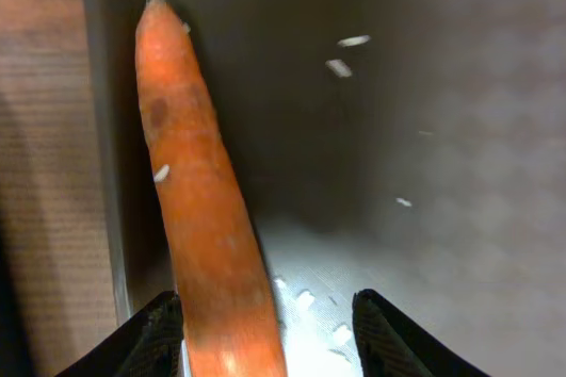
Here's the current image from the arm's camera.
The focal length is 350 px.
Question: At what distance from the camera does the small orange carrot located at x=196, y=207 appear?
A: 599 millimetres B: 317 millimetres C: 168 millimetres D: 89 millimetres
Answer: D: 89 millimetres

Question: Find the gripper displacement, left-right and up-down in the camera view, that aligns it with the small orange carrot located at x=196, y=207.
A: left by 17 millimetres, up by 28 millimetres B: left by 17 millimetres, down by 28 millimetres
Answer: A: left by 17 millimetres, up by 28 millimetres

